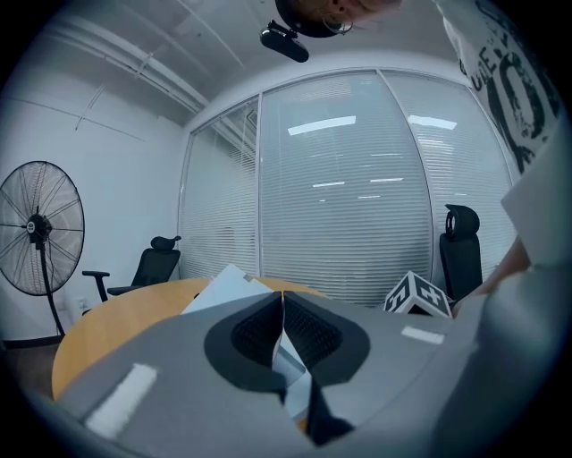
### Compared with the point at (173,150), is the point at (382,301) farther from the camera?
No

### Give the depth of the point at (366,152) relative to the camera.
Approximately 0.679 m

### Of the point at (164,185) and the point at (331,285), which has the smaller depth?
The point at (331,285)

### If you stretched a string from the point at (366,152) straight to the point at (382,170), how long would it be?
Approximately 0.147 m

